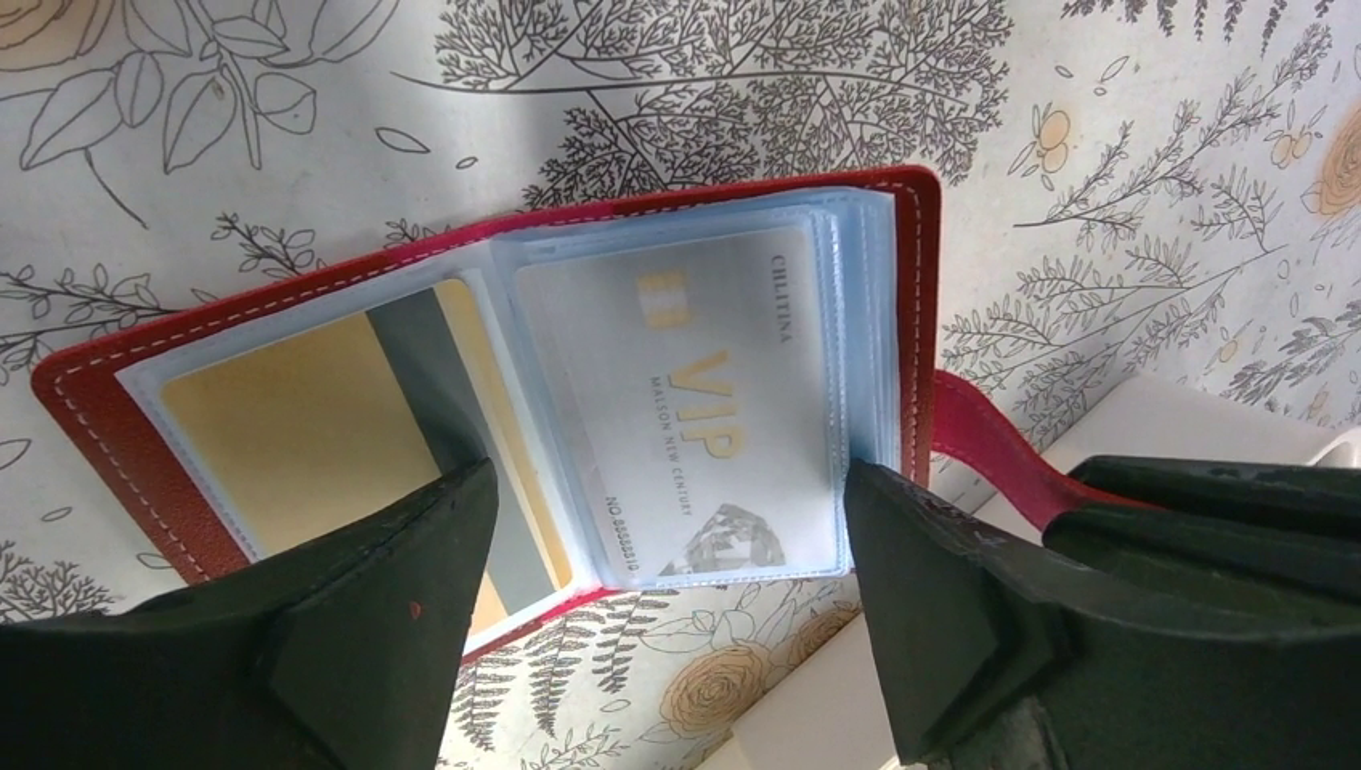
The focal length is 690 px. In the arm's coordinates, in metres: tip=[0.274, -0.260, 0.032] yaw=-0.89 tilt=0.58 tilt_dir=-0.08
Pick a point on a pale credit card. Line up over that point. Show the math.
Pale credit card: pixel (673, 328)
Going straight down, the gripper lands at: (672, 477)
Offset right in the image ≈ -0.001 m
Offset up in the image ≈ 0.035 m
Image right, in the arm's axes = (cos(yaw), sin(yaw)) = (cos(-0.89), sin(-0.89)) = (0.629, -0.777)
Image up, in the arm's axes = (-sin(yaw), cos(yaw)) = (0.777, 0.629)
Move = offset right × image right + offset up × image up = -0.001 × (0.629, -0.777) + 0.035 × (0.777, 0.629) = (0.027, 0.023) m
Goal = tip + move = (0.274, -0.260) + (0.027, 0.023) = (0.301, -0.237) m
Distance to move = √(0.027² + 0.023²) = 0.035 m
Already lined up (within 0.02 m)? 0.035 ≥ 0.02, so no
